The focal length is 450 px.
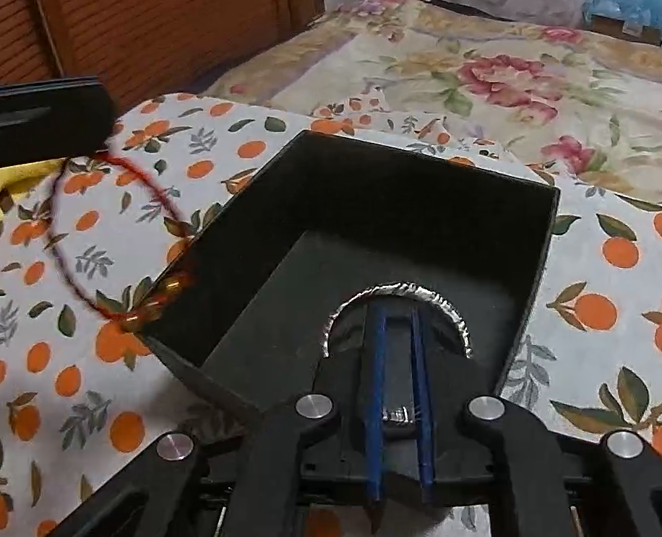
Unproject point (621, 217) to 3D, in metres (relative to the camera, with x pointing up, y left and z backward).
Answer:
(0.025, -0.164, -0.214)

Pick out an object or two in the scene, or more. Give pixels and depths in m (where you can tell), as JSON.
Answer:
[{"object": "black open box", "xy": [397, 221], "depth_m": 0.215}, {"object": "floral quilt", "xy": [506, 84], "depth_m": 0.869}, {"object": "silver bangle", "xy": [397, 291]}, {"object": "bracelet", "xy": [123, 229]}]

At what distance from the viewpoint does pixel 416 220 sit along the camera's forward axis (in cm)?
20.9

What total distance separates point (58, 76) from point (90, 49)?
88mm

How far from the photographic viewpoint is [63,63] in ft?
2.302

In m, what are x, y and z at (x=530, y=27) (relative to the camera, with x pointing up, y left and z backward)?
(0.683, -0.559, -1.042)

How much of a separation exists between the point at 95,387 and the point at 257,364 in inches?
3.65

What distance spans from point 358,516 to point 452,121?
76.6 centimetres

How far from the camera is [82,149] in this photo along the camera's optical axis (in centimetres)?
9.6

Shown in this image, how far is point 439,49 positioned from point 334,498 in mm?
1182

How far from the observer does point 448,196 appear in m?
0.191

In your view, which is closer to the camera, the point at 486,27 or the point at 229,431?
the point at 229,431

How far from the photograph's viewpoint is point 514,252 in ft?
0.617

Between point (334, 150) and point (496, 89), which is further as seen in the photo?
point (496, 89)

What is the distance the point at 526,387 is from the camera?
6.70 inches

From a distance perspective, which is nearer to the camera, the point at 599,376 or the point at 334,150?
the point at 599,376

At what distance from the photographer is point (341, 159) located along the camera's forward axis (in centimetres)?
21.0

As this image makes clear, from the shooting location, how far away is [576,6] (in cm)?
143.7
